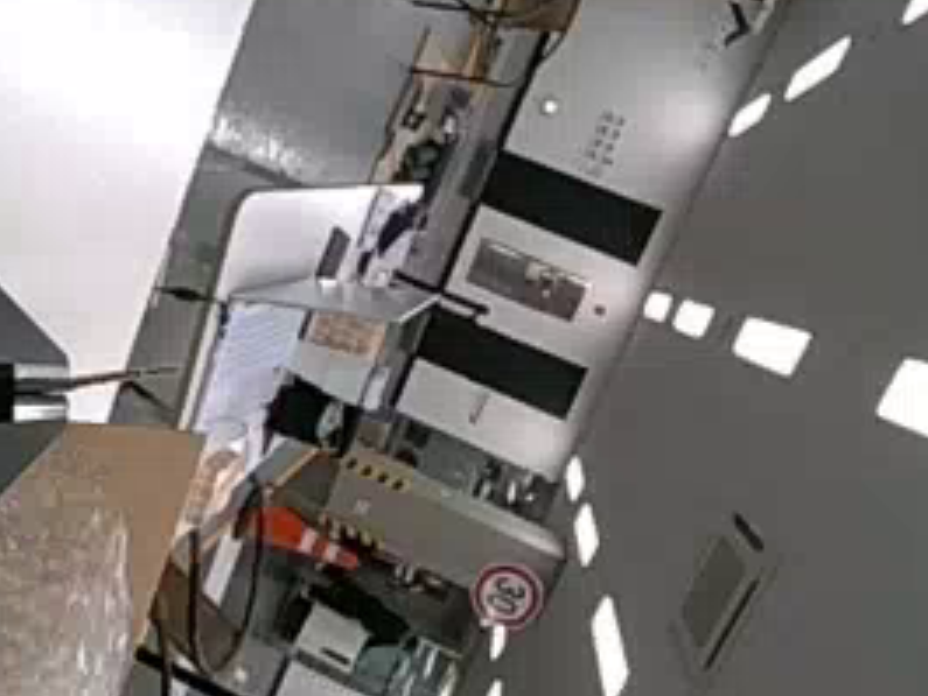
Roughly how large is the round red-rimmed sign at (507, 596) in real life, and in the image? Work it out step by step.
True size ~ 45.0 cm
Edges: (474, 596), (541, 596)
Size in pixels = 541 - 474 = 67 px
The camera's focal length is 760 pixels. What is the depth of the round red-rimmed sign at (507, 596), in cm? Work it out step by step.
Depth = focal length * true size / size in pixels = 760 * 45.0 / 67 = 510.4 cm
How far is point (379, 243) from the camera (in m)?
1.713
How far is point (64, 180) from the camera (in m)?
0.428
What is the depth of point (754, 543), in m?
3.879
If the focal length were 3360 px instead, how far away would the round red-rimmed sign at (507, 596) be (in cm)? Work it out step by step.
Depth = focal length * true size / size in pixels = 3360 * 45.0 / 67 = 2256.7 cm
